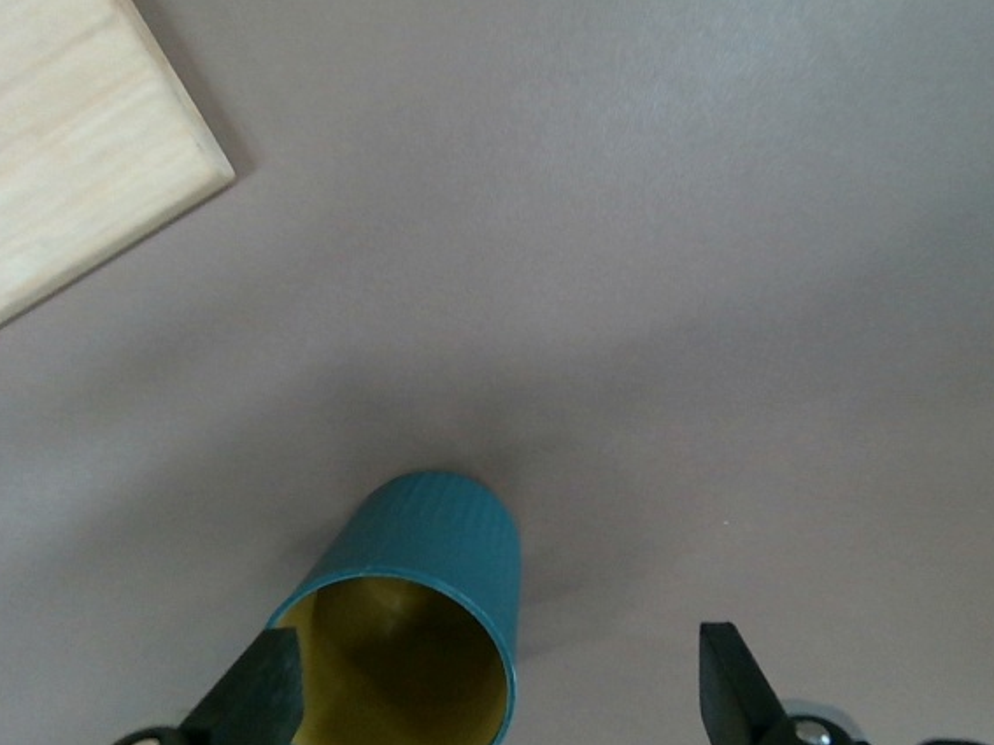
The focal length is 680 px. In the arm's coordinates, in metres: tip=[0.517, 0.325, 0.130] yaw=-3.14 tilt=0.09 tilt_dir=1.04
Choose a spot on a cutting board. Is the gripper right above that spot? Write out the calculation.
Cutting board: pixel (99, 149)
Spot straight below the gripper: (531, 470)
Gap right in the picture ≈ -0.164 m
Gap up in the picture ≈ 0.133 m
Picture right, in the arm's axes = (cos(yaw), sin(yaw)) = (cos(-3.14), sin(-3.14)) = (-1.000, -0.002)
Picture up, in the arm's axes = (-sin(yaw), cos(yaw)) = (0.002, -1.000)
Move = gap right × picture right + gap up × picture up = -0.164 × (-1.000, -0.002) + 0.133 × (0.002, -1.000) = (0.164, -0.133) m
Goal = tip + move = (0.517, 0.325) + (0.164, -0.133) = (0.681, 0.192) m
Length of the move = √(0.164² + (-0.133)²) = 0.211 m
Lined up (within 0.02 m)? 0.211 ≥ 0.02, so no
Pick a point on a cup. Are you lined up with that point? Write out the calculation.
Cup: pixel (404, 616)
Spot straight below the gripper: (531, 470)
Gap right in the picture ≈ -0.055 m
Gap up in the picture ≈ -0.063 m
Picture right, in the arm's axes = (cos(yaw), sin(yaw)) = (cos(-3.14), sin(-3.14)) = (-1.000, -0.002)
Picture up, in the arm's axes = (-sin(yaw), cos(yaw)) = (0.002, -1.000)
Move = gap right × picture right + gap up × picture up = -0.055 × (-1.000, -0.002) + (-0.063) × (0.002, -1.000) = (0.055, 0.063) m
Goal = tip + move = (0.517, 0.325) + (0.055, 0.063) = (0.572, 0.388) m
Length of the move = √(0.055² + 0.063²) = 0.084 m
Lined up (within 0.02 m)? 0.084 ≥ 0.02, so no
